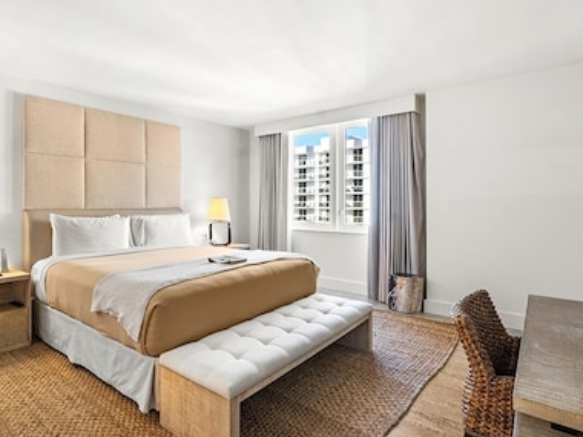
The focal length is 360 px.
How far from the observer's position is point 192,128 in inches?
195

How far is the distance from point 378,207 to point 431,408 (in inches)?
105

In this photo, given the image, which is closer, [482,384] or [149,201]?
[482,384]

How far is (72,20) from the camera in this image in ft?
7.27

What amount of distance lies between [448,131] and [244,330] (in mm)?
3161

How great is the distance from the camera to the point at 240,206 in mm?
5871

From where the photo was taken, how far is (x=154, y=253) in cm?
328

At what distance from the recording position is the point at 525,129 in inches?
153

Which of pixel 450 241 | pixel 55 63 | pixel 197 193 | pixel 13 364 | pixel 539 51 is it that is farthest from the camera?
pixel 197 193

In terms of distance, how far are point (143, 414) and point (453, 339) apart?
268 centimetres

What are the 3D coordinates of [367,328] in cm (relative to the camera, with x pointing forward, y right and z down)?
(305, 55, 88)

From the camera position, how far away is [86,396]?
2.06 meters

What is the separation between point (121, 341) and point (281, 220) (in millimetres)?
3672

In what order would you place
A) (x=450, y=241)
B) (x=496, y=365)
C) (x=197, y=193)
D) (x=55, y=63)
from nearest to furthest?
(x=496, y=365), (x=55, y=63), (x=450, y=241), (x=197, y=193)

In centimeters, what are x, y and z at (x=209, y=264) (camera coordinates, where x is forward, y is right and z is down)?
(278, -67, 36)

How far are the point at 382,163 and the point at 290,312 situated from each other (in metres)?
2.57

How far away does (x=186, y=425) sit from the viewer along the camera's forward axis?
1.73m

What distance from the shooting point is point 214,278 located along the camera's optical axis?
2345 mm

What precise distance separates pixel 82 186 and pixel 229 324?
7.86 feet

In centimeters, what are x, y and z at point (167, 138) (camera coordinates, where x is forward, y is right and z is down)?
(448, -163, -102)

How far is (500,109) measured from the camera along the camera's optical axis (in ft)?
13.0
